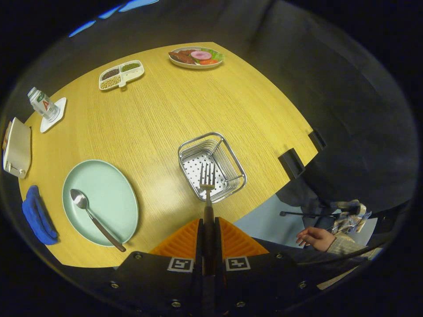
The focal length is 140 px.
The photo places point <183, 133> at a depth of 31.8 centimetres.
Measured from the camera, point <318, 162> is 66.3 centimetres away.
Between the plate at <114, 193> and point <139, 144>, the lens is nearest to the plate at <114, 193>.
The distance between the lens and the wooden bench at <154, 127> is 30.7 centimetres.
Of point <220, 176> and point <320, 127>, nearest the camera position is point <220, 176>.
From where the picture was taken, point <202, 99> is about 36.4 centimetres away.
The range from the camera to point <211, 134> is 21.8 centimetres.
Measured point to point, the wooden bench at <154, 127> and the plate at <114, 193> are 19.1 centimetres apart.
